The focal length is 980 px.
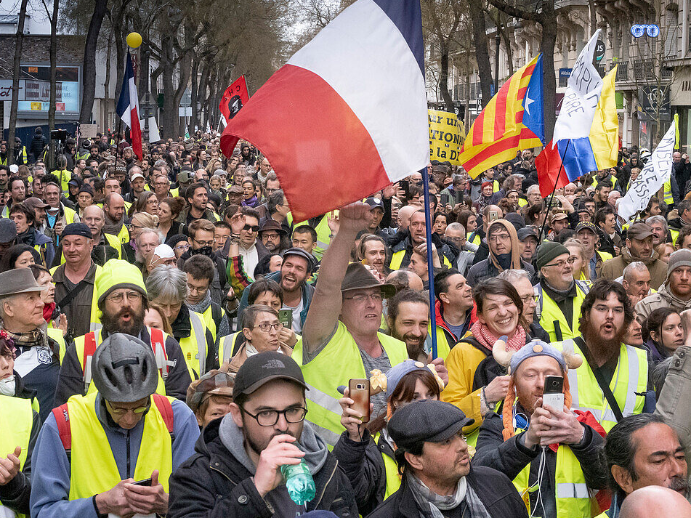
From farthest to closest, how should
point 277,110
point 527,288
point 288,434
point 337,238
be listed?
point 527,288
point 277,110
point 337,238
point 288,434

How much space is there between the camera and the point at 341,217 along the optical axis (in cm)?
449

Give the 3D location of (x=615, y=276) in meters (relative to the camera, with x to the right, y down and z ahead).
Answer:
(2.53, 0.16, 9.23)

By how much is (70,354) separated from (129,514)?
4.65 ft

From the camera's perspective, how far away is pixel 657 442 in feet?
11.5

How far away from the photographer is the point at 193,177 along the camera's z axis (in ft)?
53.3

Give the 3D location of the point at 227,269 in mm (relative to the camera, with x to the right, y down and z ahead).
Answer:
(-1086, 100, 9085)

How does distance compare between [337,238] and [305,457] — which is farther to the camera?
[337,238]

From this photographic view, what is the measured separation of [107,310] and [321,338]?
1386 millimetres

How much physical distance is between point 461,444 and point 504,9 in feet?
62.8

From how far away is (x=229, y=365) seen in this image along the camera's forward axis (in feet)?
17.4

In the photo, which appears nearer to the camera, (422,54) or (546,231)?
(422,54)

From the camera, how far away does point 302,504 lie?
320 centimetres

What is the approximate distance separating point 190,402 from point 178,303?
70.5 inches

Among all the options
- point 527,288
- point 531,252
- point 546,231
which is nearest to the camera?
point 527,288

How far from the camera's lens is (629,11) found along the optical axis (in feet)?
139

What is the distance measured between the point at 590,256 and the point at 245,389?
699cm

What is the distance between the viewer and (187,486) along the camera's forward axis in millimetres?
3315

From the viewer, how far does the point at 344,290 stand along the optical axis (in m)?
4.88

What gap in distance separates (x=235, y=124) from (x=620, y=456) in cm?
262

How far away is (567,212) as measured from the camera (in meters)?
12.4

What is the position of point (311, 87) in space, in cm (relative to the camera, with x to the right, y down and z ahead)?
(-18, -91, 525)

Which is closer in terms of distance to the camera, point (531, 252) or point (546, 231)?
point (531, 252)
